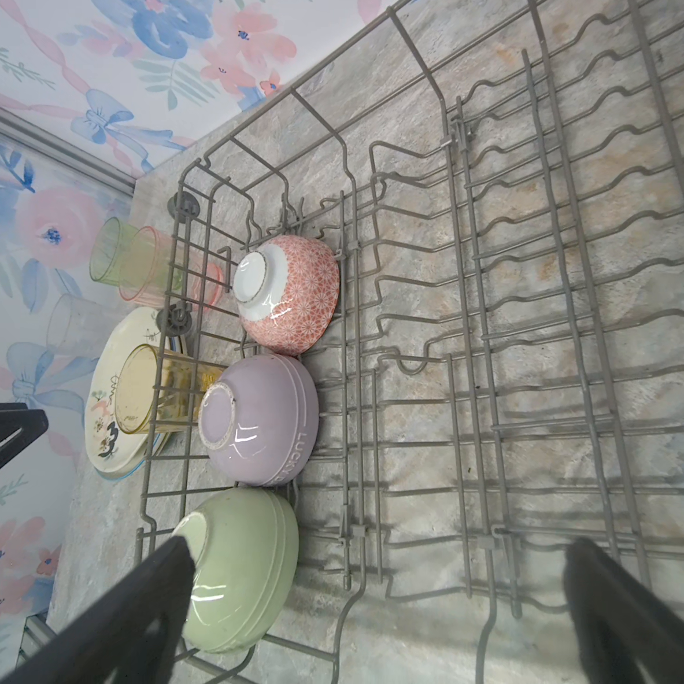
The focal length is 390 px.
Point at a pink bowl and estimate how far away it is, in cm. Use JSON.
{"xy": [287, 277], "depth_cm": 34.2}
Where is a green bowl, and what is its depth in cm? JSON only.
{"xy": [240, 533], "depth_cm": 29.2}
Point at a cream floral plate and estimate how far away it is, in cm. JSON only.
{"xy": [117, 451], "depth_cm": 48.6}
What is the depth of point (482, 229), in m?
0.303
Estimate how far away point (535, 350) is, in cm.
26.1
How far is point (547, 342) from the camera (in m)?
0.257
